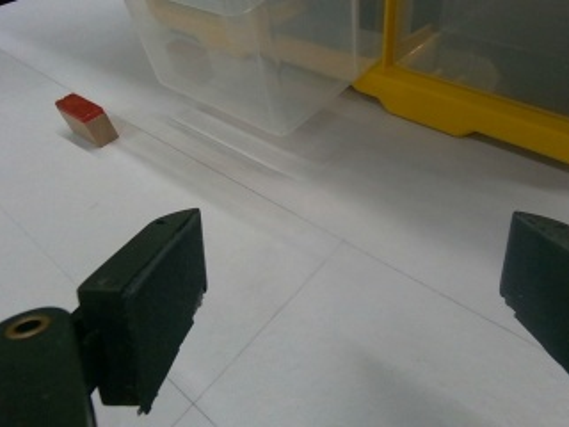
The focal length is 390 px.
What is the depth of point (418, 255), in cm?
18.1
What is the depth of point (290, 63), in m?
0.182
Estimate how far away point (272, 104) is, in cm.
18.9
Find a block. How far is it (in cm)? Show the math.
Location: (89, 121)
Edges: (71, 95), (104, 145)
Span in the image = √((104 - 71)² + (145 - 95)²) = 60 px
Physical span ≈ 4.0 cm
Depth = focal length · physical span / span in the image = 390 · 4.0 / 60 = 26.0 cm
